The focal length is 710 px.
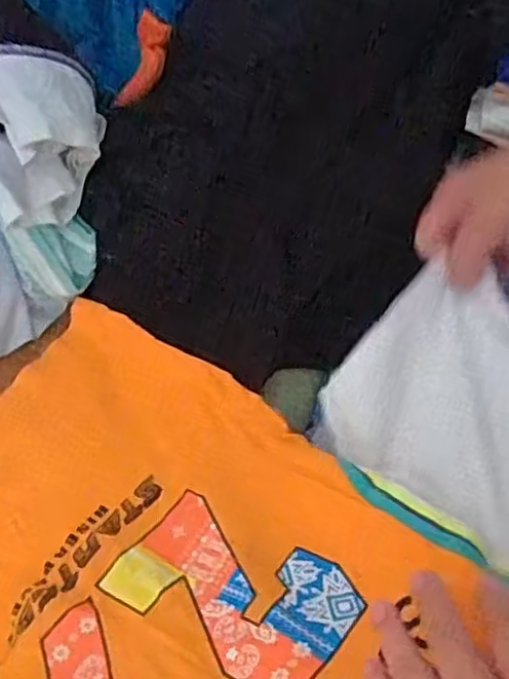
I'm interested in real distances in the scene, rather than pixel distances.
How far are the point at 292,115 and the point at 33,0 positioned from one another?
22.8 centimetres

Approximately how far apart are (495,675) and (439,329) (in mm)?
221

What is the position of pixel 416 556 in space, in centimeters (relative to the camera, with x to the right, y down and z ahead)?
(9.2, 12.4, 39.5)

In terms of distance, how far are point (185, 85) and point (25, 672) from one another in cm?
45.2

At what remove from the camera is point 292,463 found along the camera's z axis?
1.517 ft

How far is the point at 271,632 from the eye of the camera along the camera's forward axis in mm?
387

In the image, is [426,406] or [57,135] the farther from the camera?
[57,135]

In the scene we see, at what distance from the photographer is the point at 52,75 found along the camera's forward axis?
1.715 feet

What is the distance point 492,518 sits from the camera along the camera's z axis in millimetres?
406

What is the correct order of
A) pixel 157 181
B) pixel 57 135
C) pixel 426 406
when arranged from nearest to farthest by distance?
pixel 426 406, pixel 57 135, pixel 157 181

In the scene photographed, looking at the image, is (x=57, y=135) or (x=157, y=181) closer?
(x=57, y=135)

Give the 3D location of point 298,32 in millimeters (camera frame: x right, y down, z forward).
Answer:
(33, -233, 589)

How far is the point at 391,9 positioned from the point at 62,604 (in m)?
0.489

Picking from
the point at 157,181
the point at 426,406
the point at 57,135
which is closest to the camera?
the point at 426,406

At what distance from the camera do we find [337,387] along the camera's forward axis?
48.8 cm

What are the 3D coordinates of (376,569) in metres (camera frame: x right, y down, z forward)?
(0.072, 0.136, 0.405)

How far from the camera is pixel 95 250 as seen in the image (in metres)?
0.586

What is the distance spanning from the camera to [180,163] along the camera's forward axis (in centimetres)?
60.6

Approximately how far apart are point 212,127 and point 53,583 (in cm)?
37.7

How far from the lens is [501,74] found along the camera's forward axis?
55.3 centimetres

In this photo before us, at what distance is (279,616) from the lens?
397mm

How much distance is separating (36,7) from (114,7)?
6.3 cm
